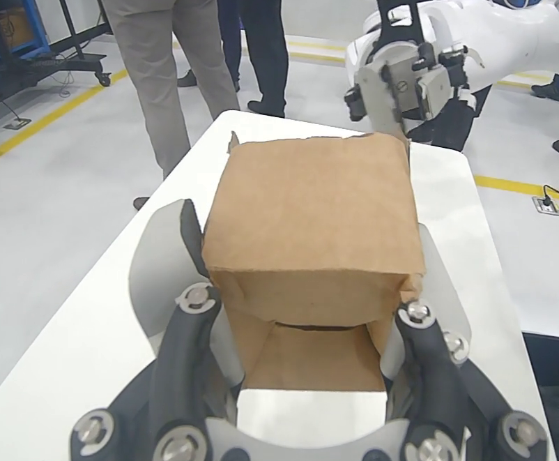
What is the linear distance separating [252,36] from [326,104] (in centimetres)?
74.0

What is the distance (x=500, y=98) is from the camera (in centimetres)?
245.6

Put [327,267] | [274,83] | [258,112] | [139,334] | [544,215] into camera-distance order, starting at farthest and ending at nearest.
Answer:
[258,112]
[274,83]
[544,215]
[139,334]
[327,267]

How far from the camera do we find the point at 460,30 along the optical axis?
344mm

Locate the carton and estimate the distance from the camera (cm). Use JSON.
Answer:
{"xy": [313, 220], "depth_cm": 10.5}

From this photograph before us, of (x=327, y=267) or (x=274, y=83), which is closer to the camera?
(x=327, y=267)

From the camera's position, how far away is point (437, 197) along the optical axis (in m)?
0.628

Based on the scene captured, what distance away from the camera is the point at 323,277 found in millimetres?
95

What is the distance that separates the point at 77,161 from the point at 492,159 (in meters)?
2.267

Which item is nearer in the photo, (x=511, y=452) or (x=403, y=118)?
(x=511, y=452)

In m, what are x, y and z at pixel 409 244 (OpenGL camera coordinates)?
(0.039, -0.004, -0.098)

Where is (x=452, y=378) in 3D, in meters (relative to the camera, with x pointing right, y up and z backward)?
(0.039, -0.034, -0.072)

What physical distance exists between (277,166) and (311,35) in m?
3.320

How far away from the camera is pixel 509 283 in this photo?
3.953 feet

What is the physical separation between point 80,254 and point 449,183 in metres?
1.284

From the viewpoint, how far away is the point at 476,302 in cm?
45.5

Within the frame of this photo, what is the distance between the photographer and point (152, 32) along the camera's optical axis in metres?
0.994

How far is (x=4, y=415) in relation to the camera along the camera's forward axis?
13.31 inches
